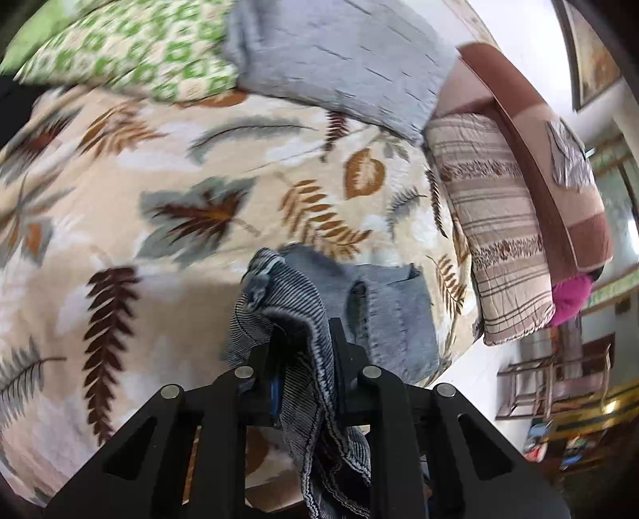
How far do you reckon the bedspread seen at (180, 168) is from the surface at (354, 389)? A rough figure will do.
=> 33 cm.
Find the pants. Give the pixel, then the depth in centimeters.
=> (395, 315), 33 cm
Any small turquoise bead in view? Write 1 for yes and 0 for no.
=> 0
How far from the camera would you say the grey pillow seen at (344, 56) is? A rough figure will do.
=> 37 cm.
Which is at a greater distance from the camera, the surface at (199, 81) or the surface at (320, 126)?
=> The surface at (320, 126).
